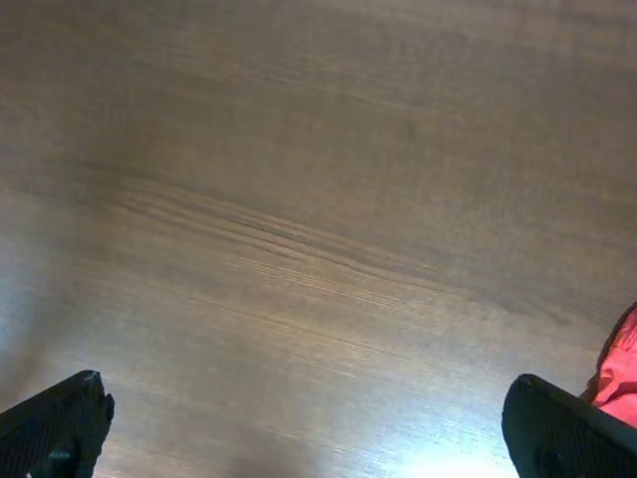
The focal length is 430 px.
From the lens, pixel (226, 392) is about 0.441 meters away.
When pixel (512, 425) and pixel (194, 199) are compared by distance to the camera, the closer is pixel (512, 425).
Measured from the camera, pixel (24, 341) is 0.447 meters away.
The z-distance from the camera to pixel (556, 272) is 0.445 meters.
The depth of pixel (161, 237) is 0.453 meters.
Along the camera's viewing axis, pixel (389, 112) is 0.460 meters out.
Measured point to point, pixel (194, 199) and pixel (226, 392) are 0.204 meters apart.
